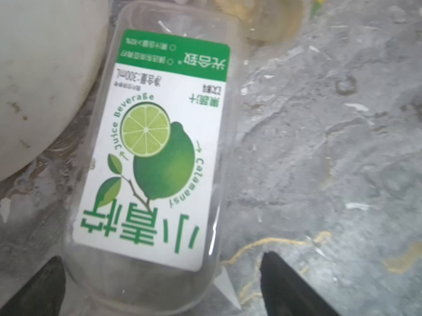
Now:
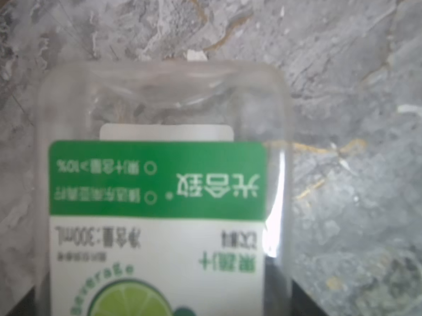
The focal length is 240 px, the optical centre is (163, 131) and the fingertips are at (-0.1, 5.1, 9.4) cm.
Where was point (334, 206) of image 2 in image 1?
[320, 287]
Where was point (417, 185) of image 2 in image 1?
[377, 263]
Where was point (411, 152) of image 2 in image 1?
[365, 238]
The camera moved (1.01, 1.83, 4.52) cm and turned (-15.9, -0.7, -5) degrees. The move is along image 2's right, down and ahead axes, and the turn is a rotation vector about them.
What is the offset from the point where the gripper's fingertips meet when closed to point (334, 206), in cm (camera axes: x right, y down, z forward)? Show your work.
Same point in image 1: (320, 287)
Lens distortion: small, but non-square pixels can throw off triangulation
Depth: about 9.5 cm
Right of the camera: about 6.8 cm
Down from the camera: about 2.8 cm
From the fingertips = (right, down, depth) - fingertips = (6.8, 2.8, 9.5) - (-0.1, 5.1, 9.4) = (6.9, -2.3, 0.1) cm
Is that point where the fingertips would close? no
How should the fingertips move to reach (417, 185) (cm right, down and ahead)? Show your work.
Same point in image 1: (377, 263)
Lens distortion: small
With the camera's turn undone = (377, 263) rotated by (15.9, 0.7, 5) degrees = (350, 203)
Parallax in x = 350 - 417 = -67 px
Pixels from centre = 350 - 163 = 187 px
Depth = (focal length * move right - pixels from centre * move ahead) / parallax = (240 * 1.01 - 187 * 4.52) / (-67) = (242.4 - 845.24) / (-67) = -602.84 / (-67) = 9.0 cm
Right of the camera = (x - centre x) * depth / focal length = (417 - 163) * 9.0 / 240 = 9.5 cm
Down from the camera = (y - centre y) * depth / focal length = (185 - 131) * 9.0 / 240 = 2.0 cm
From the fingertips = (right, down, depth) - fingertips = (9.5, 2.0, 9.0) - (-0.1, 5.1, 9.4) = (9.6, -3.1, -0.4) cm
Is that point where the fingertips would close? no
